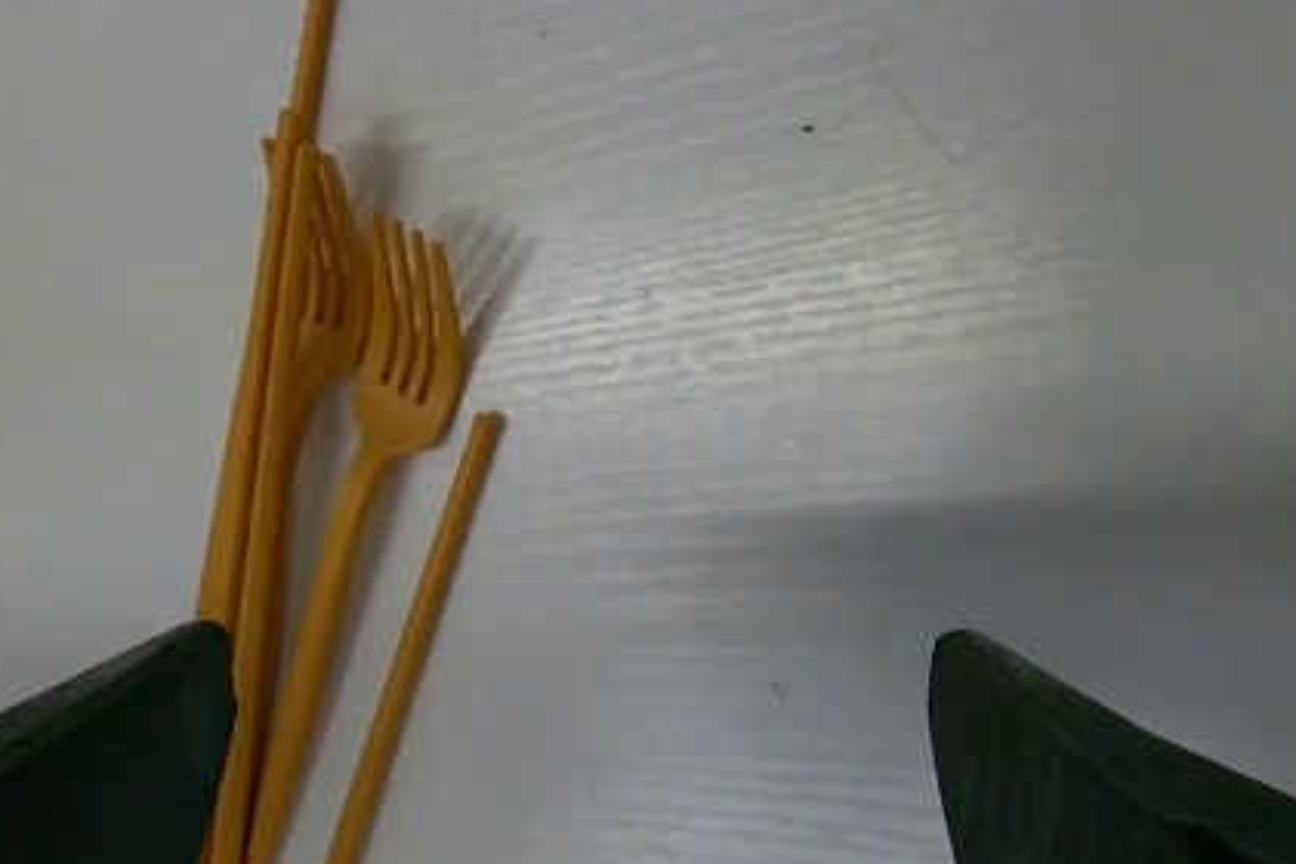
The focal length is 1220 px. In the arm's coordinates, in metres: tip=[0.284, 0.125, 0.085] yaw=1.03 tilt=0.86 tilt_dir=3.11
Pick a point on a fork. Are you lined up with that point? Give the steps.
Fork: pixel (415, 356)
Spot straight below the gripper: (789, 560)
Error right in the image: about -0.077 m
Error up in the image: about 0.034 m
Image right, in the arm's axes = (cos(yaw), sin(yaw)) = (cos(1.03), sin(1.03)) = (0.515, 0.857)
Image up, in the arm's axes = (-sin(yaw), cos(yaw)) = (-0.857, 0.515)
Move = error right * image right + error up * image up = -0.077 * (0.515, 0.857) + 0.034 * (-0.857, 0.515) = (-0.069, -0.048) m
Target = tip + move = (0.284, 0.125) + (-0.069, -0.048) = (0.215, 0.077) m
Distance to move = sqrt((-0.069)^2 + (-0.048)^2) = 0.084 m
Lined up (within 0.02 m)? 0.084 >= 0.02, so no
